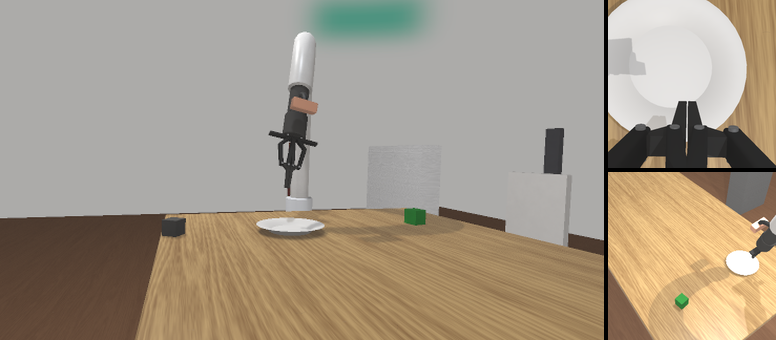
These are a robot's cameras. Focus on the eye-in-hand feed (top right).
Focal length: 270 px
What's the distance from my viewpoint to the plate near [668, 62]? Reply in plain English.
The estimated depth of the plate near [668, 62] from the camera is 259 mm.
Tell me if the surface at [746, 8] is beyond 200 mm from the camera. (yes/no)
yes
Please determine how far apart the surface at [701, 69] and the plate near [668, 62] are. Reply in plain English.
The Euclidean distance from the surface at [701, 69] to the plate near [668, 62] measures 33 mm.
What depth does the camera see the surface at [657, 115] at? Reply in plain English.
From where the picture was taken, the surface at [657, 115] is about 246 mm away.
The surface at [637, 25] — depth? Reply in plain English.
The surface at [637, 25] appears at a camera distance of 253 mm.
